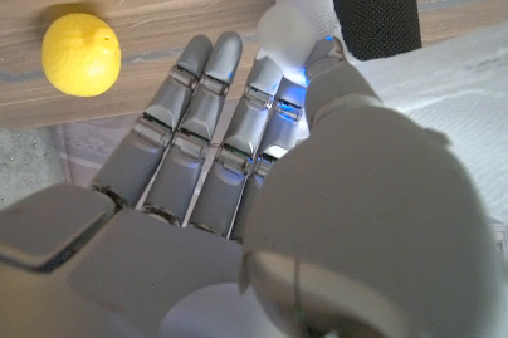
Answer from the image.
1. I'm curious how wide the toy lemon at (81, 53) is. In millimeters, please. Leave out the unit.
60
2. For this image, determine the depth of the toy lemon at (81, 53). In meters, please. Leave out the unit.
0.207
